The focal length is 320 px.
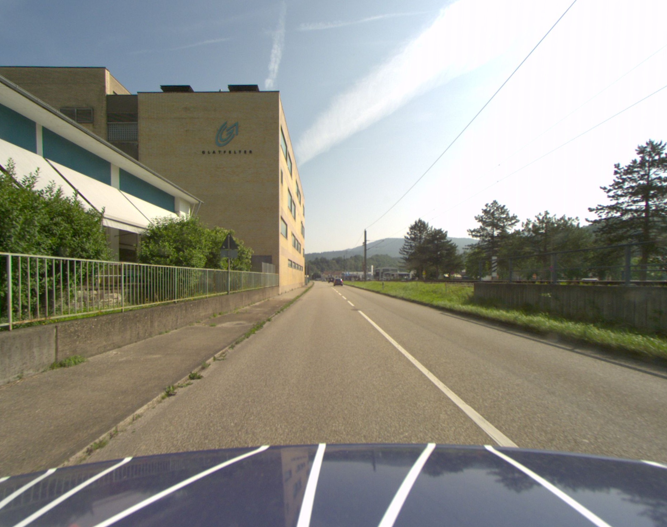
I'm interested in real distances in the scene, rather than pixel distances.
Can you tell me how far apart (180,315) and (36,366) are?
187 inches

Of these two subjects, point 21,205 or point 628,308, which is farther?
point 628,308

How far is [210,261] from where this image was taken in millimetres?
16215

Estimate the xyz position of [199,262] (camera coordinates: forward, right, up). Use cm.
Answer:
(1287, -543, 4)

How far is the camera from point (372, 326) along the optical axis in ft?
36.1

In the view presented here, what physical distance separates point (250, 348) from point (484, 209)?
159ft

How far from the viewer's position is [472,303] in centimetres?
1501

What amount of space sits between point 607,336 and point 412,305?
1143 centimetres

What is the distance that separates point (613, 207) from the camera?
2723 cm

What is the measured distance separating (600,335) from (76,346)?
10.6m

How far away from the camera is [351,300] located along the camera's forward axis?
22908mm

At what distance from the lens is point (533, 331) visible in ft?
27.8

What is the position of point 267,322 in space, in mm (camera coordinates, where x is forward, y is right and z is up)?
(11799, -2501, -2215)

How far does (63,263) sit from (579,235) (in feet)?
140

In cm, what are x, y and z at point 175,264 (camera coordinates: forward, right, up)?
(1232, -615, -4)

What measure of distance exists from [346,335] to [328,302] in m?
12.9

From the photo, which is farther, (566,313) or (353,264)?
(353,264)

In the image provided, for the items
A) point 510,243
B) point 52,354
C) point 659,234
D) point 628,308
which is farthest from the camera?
point 510,243

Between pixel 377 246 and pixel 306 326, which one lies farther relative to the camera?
pixel 377 246

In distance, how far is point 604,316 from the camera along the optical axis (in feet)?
27.0

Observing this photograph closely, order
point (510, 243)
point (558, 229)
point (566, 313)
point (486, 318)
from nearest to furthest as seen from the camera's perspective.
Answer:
point (566, 313) < point (486, 318) < point (558, 229) < point (510, 243)

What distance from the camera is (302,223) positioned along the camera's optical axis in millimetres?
62341

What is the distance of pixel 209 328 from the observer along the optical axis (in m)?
10.2
